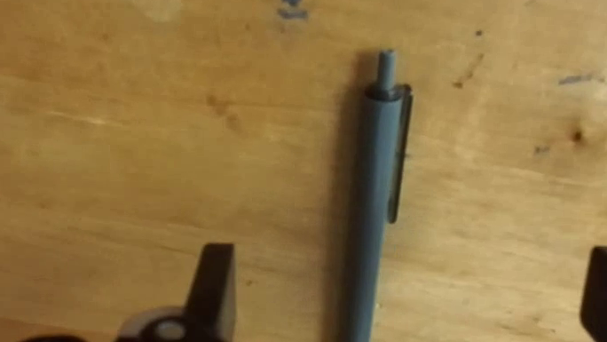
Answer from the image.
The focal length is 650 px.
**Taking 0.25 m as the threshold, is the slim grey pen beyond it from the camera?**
no

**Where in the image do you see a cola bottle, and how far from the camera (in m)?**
I don't see a cola bottle.

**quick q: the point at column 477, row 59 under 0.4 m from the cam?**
yes

